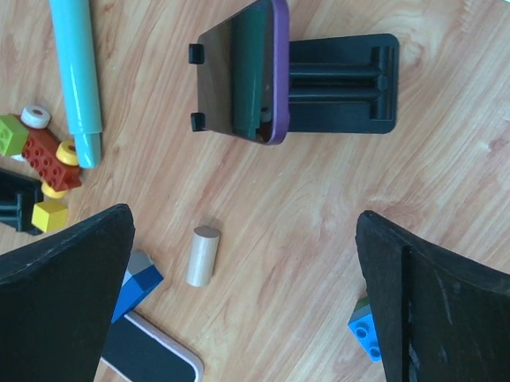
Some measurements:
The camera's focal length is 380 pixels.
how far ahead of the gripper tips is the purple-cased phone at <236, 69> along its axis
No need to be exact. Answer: 98 millimetres
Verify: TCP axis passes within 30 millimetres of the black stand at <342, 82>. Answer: nope
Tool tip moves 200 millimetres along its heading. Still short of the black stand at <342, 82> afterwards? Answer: nope
